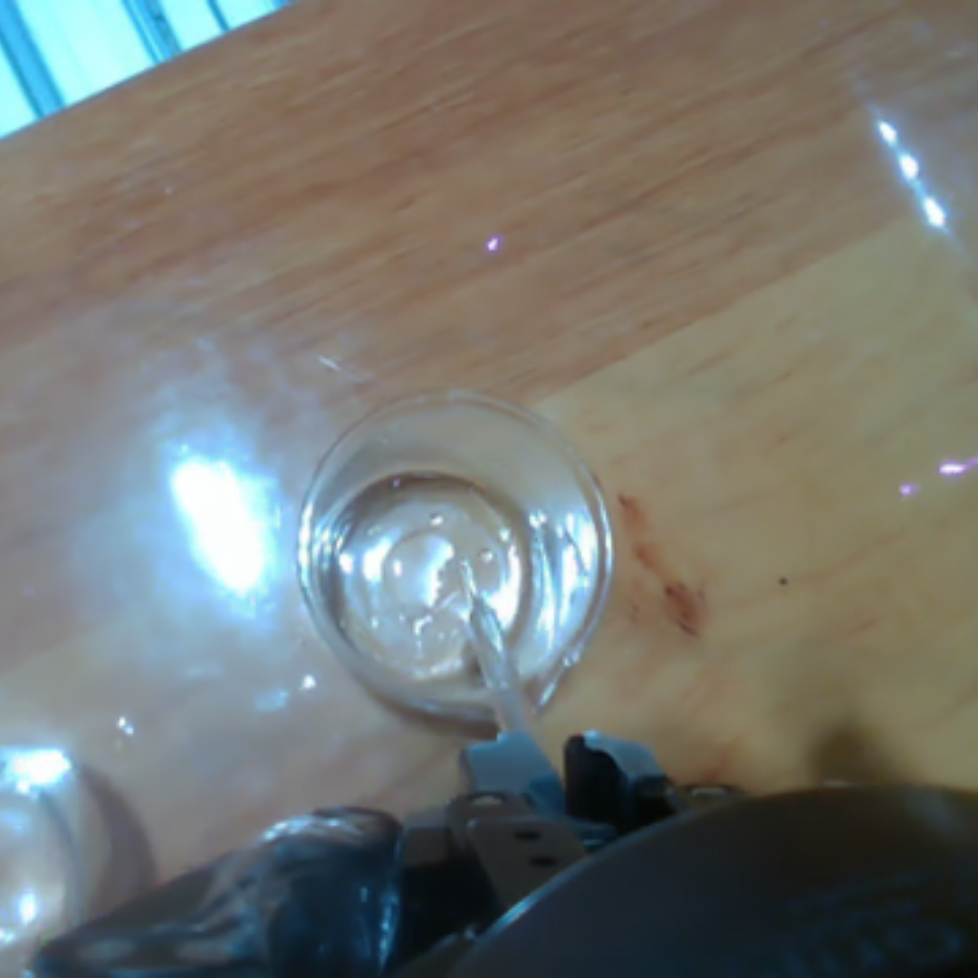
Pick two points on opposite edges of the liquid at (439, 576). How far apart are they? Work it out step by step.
True size ≈ 7.7 cm
Edges: (319, 594), (547, 561)
Size in the image = √((547 − 319)² + (594 − 561)²) = 230 px
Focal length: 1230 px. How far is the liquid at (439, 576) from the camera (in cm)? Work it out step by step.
Distance = focal length × true size / size in the image = 1230 × 7.7 / 230 = 41.2 cm
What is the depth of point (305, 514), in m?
0.408
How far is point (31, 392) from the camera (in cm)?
41.3
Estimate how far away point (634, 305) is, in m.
0.423
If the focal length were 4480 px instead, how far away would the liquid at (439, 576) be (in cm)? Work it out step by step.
Distance = focal length × true size / size in the image = 4480 × 7.7 / 230 = 150.0 cm
